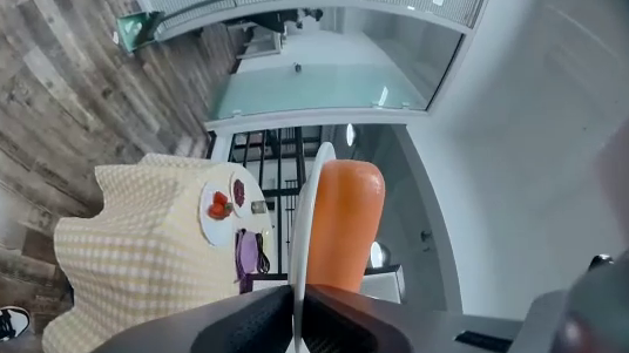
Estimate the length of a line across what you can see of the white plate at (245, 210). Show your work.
Physical size ≈ 14.4 cm
Opposite edges: (234, 171), (243, 218)
Apparent size = √((243 - 234)² + (218 - 171)²) = 48 px
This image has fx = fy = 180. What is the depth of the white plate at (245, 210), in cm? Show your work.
Depth = focal length × physical size / apparent size = 180 × 14.4 / 48 = 54.0 cm
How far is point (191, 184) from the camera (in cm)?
30.3
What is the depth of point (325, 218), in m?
0.11
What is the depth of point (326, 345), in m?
0.07
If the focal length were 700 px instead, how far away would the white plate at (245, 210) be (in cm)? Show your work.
Depth = focal length × physical size / apparent size = 700 × 14.4 / 48 = 210.0 cm
